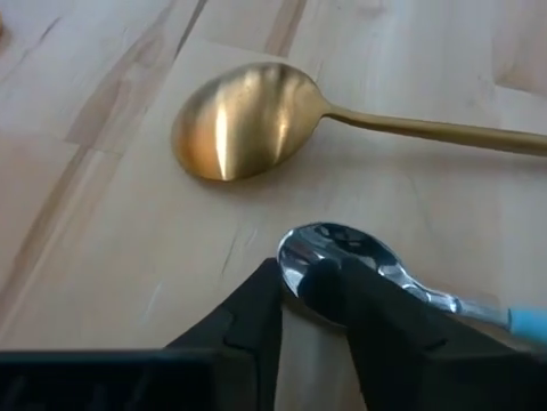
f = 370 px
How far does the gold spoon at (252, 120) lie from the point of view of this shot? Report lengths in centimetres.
Around 12.4 cm.
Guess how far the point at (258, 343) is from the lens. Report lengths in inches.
Somewhere near 2.3 in.
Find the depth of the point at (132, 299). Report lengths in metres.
Roughly 0.106 m from the viewpoint.
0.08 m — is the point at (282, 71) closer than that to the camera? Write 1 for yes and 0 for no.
0
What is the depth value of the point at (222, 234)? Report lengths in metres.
Estimated at 0.116 m.
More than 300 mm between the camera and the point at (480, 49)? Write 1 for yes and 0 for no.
0
